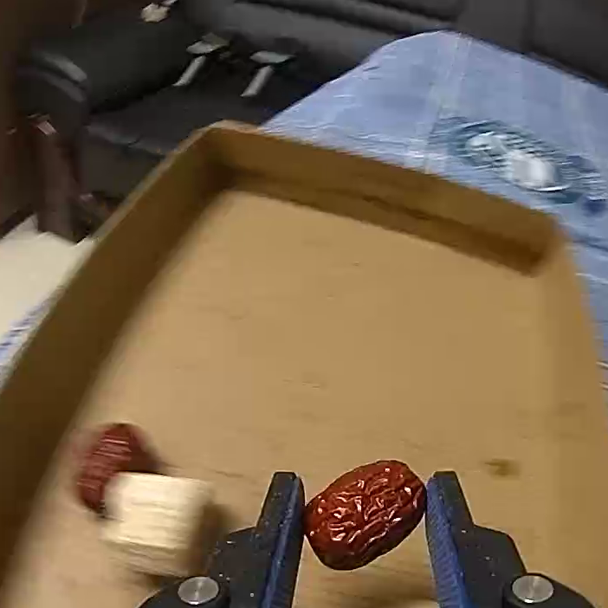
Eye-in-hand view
the depth move for the shallow cardboard tray at (x=369, y=182) to reach the wrinkled red date, relative to the camera, is closer
The answer for where the shallow cardboard tray at (x=369, y=182) is vertically in the image relative to the wrinkled red date is up.
